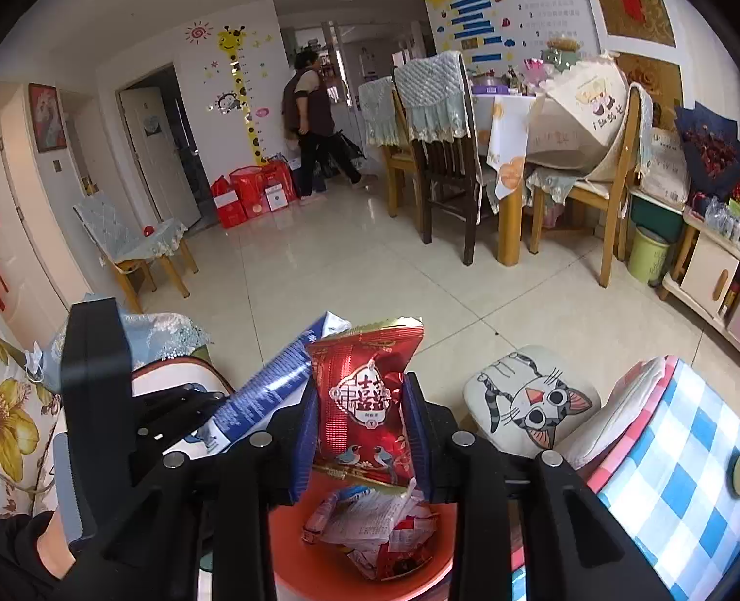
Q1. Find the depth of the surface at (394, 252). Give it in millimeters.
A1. 1573

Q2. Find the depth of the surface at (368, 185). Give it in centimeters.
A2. 266.8

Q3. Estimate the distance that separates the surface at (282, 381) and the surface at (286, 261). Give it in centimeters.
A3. 164.8

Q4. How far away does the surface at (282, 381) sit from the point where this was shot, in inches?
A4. 6.7

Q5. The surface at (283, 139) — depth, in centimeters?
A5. 261.2

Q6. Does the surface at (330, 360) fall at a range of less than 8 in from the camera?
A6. yes

